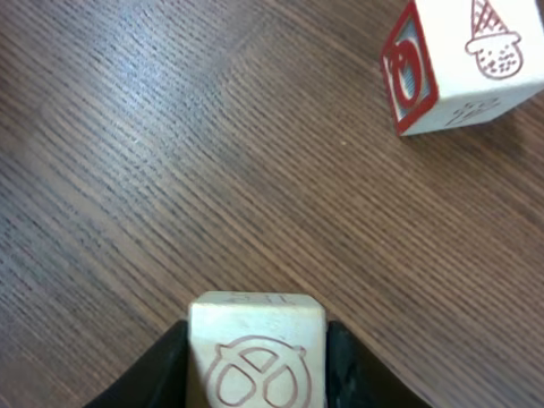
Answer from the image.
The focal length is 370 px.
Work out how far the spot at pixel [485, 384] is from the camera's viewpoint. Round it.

Around 11 centimetres.

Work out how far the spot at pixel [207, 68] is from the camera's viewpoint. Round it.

Around 12 centimetres.

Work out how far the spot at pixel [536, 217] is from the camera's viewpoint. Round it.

Around 12 centimetres.

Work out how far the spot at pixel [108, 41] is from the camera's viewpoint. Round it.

Around 12 centimetres.

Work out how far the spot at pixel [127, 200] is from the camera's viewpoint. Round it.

Around 11 centimetres.

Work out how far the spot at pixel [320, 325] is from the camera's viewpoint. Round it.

Around 8 centimetres.

